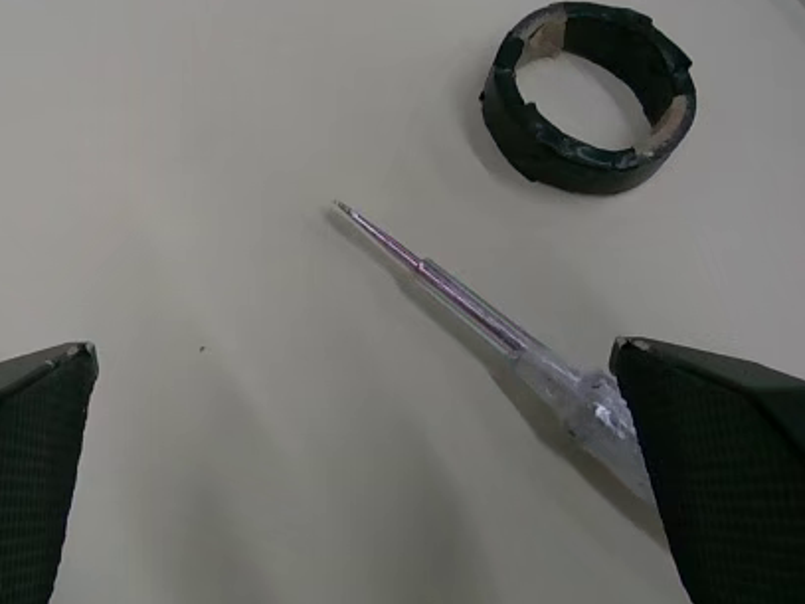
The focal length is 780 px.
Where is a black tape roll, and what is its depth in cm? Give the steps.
Pixel: (618, 40)
Edge pixels: (493, 66), (686, 130)
Span in the image = sqrt((686 - 493)^2 + (130 - 66)^2) = 203 px
True span ≈ 4.1 cm
Distance from the camera = focal length * true span / span in the image = 780 * 4.1 / 203 = 15.8 cm
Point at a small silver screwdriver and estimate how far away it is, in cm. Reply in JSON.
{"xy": [586, 399], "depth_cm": 13.4}
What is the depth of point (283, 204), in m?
0.156
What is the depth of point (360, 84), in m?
0.168
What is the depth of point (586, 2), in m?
0.166
